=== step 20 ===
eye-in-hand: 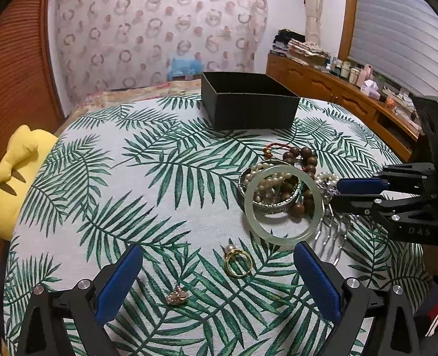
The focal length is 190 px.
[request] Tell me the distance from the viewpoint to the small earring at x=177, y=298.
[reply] Roughly 10.1 cm
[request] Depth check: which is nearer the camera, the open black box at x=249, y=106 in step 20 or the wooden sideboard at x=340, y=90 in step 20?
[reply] The open black box
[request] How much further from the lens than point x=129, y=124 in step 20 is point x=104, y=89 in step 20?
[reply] Roughly 137.1 cm
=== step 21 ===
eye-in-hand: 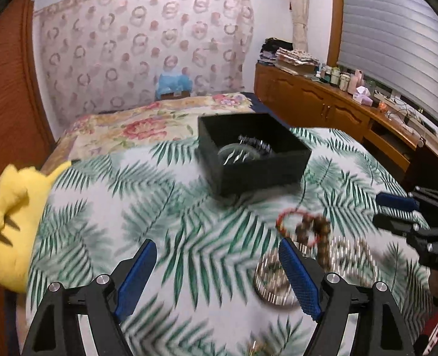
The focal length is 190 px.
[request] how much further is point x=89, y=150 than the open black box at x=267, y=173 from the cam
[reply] Roughly 58.0 cm
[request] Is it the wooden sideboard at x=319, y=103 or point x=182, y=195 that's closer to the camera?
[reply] Point x=182, y=195
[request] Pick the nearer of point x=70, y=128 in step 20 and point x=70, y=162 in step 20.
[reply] Point x=70, y=162 in step 20
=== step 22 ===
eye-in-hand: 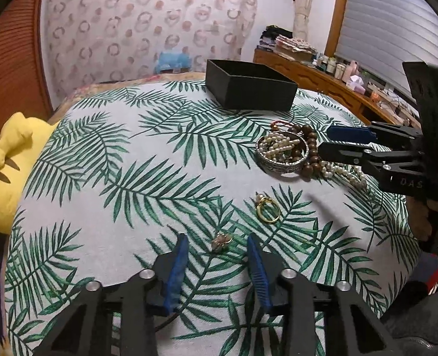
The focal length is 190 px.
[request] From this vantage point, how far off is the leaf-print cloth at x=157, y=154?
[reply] Roughly 18.8 cm
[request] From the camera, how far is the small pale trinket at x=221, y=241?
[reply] Roughly 12.4 cm
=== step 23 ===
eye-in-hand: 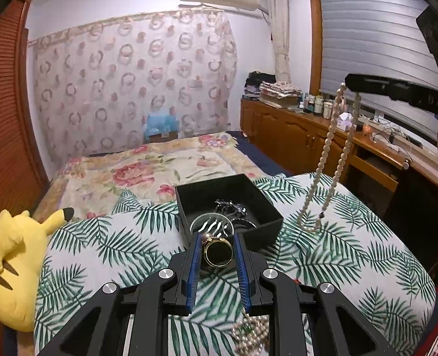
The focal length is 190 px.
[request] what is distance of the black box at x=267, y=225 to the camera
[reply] Roughly 23.4 cm
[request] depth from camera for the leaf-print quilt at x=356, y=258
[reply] Roughly 23.2 cm
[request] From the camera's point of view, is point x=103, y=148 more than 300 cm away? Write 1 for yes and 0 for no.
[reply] 0
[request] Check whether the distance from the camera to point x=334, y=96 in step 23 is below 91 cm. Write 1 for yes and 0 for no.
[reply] 0
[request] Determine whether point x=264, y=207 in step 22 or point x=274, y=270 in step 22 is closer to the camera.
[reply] Point x=274, y=270 in step 22
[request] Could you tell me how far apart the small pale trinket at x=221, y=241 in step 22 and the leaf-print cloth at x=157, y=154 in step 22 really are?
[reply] Roughly 11.5 cm
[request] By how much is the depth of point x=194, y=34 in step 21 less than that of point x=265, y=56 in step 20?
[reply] 37.7 cm
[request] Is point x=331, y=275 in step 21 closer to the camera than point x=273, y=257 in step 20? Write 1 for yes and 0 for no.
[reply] 1
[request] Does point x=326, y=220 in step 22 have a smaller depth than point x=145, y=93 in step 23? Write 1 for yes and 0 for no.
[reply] 1
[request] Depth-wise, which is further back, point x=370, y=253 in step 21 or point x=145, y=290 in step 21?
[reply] Point x=370, y=253 in step 21
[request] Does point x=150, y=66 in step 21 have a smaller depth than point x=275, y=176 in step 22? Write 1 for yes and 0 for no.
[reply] 0
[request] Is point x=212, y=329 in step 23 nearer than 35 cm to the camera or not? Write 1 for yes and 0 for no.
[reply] 1
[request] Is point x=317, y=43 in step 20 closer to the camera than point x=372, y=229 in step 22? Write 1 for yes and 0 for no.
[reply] 0
